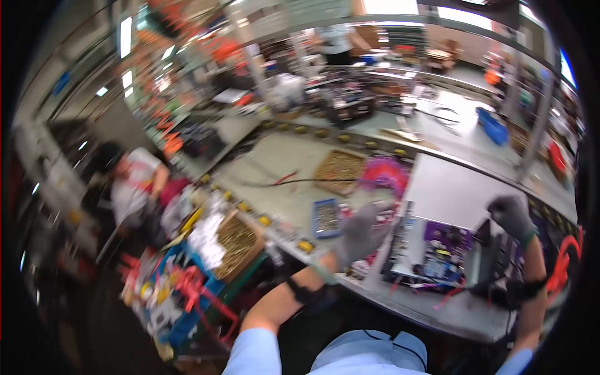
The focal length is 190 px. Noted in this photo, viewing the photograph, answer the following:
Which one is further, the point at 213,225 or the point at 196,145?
the point at 196,145

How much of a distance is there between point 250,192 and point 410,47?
2578 millimetres

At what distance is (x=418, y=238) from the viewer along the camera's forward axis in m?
0.353

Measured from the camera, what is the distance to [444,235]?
327 mm

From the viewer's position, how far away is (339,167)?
0.843m

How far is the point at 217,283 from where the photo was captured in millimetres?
521

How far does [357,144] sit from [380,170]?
0.669 ft

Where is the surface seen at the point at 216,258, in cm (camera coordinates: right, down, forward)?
(-28.0, 26.4, 58.6)

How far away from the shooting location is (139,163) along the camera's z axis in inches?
34.32

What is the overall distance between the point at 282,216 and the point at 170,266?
0.510m

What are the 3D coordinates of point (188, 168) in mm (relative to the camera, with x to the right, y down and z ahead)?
(-683, -89, 1060)

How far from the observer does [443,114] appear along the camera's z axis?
78.0cm

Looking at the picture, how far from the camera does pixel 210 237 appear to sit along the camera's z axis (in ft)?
2.053

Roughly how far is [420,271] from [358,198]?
0.450 meters

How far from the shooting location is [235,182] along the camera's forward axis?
1.023 meters

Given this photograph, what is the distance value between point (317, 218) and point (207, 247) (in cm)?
41.7

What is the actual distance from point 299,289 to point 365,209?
0.192 meters

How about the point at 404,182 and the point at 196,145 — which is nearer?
the point at 404,182

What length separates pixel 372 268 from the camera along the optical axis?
0.471 metres

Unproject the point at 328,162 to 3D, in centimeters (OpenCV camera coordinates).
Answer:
(14.5, -9.5, 88.2)
